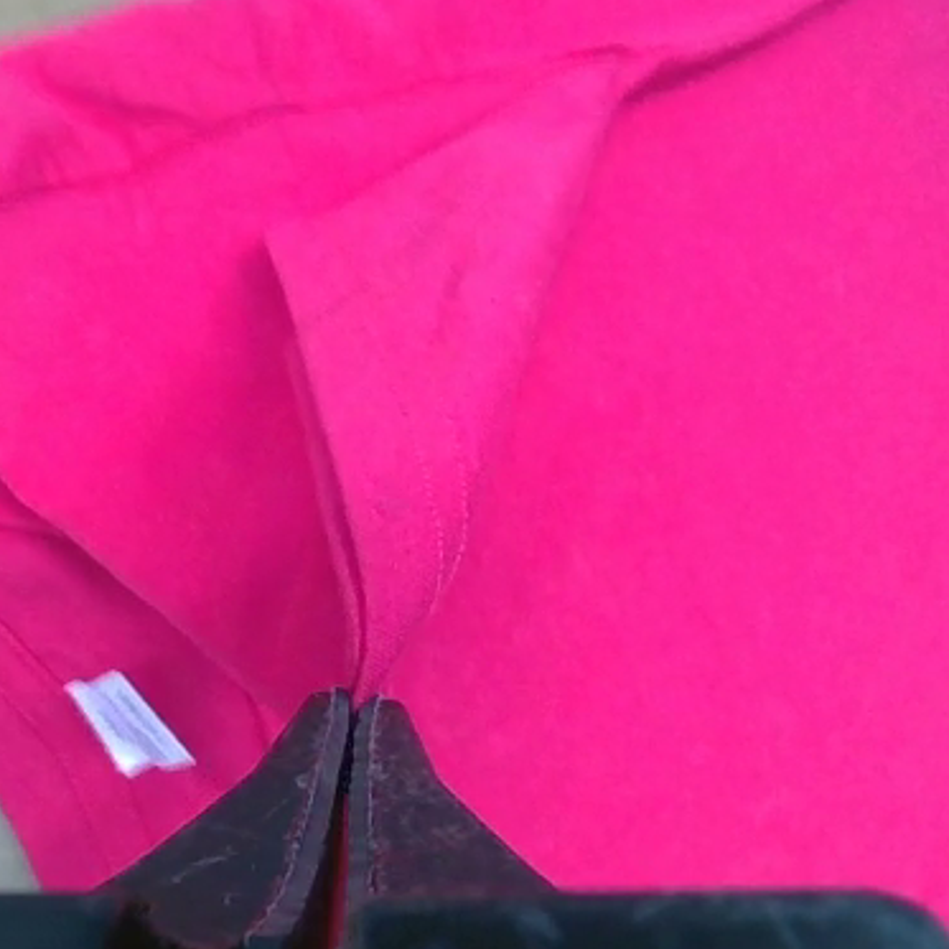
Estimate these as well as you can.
Operator: Suppose the image is cut down the middle and the two halves trade places. Would the small white label seen at x=138, y=741 then sit in the right-hand half?
(A) no
(B) yes
Robot: B
Operator: If the t-shirt seen at x=670, y=385 were pushed sideways toward the image's middle, would it go right or left?
(A) left
(B) right
Robot: A
